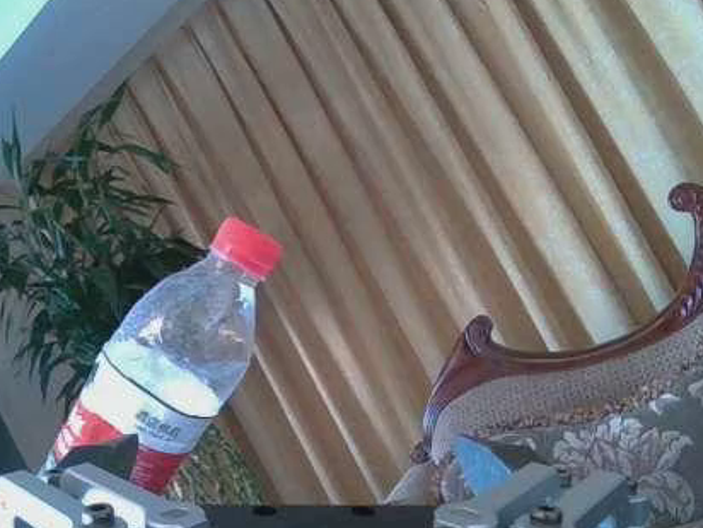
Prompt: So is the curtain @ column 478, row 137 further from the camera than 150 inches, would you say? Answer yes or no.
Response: no

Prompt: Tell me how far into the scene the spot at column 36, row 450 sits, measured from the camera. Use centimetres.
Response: Approximately 251.5 centimetres.

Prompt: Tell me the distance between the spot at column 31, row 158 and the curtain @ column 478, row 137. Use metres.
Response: It's about 1.874 metres.

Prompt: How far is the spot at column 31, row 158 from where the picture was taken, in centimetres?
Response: Somewhere near 278.1 centimetres.

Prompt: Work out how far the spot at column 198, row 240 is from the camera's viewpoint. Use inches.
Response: It's 108.2 inches away.

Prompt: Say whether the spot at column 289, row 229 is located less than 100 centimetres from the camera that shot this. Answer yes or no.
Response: no

